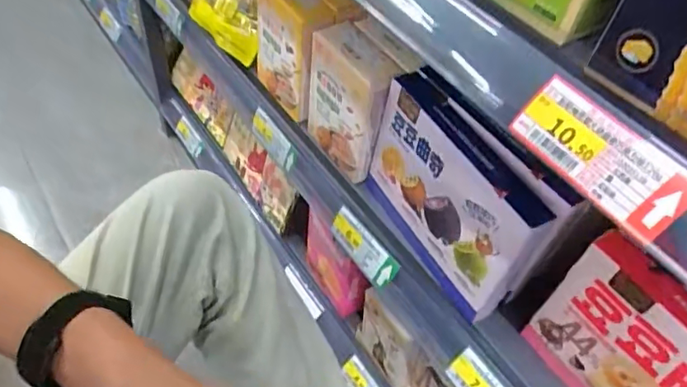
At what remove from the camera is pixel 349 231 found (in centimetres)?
60.1

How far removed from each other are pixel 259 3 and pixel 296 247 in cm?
37.3

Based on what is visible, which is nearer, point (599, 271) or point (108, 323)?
point (108, 323)

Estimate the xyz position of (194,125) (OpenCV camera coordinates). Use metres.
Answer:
(-0.288, -0.132, 1.060)

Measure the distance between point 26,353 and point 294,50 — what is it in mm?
418

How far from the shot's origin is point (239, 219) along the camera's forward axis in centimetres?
56.5

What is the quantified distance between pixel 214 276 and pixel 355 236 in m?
0.15

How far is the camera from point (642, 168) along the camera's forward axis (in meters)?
0.28

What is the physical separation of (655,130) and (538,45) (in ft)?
0.31

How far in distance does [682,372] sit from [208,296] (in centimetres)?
40.0

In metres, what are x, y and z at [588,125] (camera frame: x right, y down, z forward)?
(0.131, -0.036, 0.305)

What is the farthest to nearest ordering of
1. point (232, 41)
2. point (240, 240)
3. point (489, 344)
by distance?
point (232, 41)
point (240, 240)
point (489, 344)

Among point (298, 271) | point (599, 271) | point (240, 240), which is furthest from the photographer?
point (298, 271)

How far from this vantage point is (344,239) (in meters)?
0.61

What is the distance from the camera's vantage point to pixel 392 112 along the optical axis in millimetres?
523

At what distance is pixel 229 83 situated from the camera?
78.1cm

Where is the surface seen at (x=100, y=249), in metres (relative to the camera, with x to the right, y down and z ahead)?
(-0.228, 0.052, 0.508)

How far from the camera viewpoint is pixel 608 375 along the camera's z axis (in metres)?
0.44

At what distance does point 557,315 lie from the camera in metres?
0.47

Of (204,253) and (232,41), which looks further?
(232,41)

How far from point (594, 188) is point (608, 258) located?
123 mm

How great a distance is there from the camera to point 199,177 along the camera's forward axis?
1.907ft

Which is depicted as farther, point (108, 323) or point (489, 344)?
point (489, 344)
